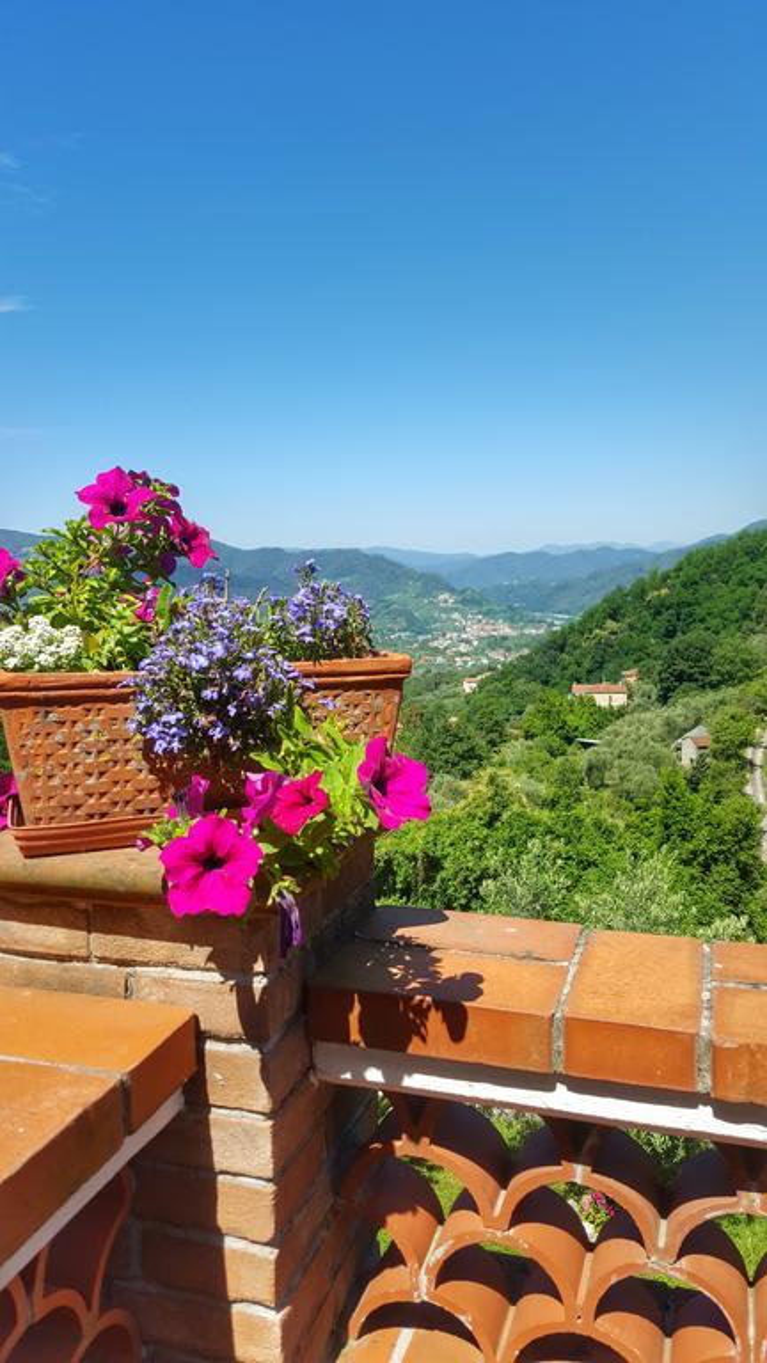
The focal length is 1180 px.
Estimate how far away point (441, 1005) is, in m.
1.222
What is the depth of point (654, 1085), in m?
1.145
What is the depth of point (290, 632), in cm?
139.8
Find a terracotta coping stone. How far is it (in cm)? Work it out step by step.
Position in the image: (439, 1005)
Opposite edges: (309, 992), (553, 1016)
Size in the image = √((553 - 309)² + (1016 - 992)²) = 245 px
Physical size ≈ 26.0 cm
Depth = focal length × physical size / size in the image = 1180 × 26.0 / 245 = 125.2 cm
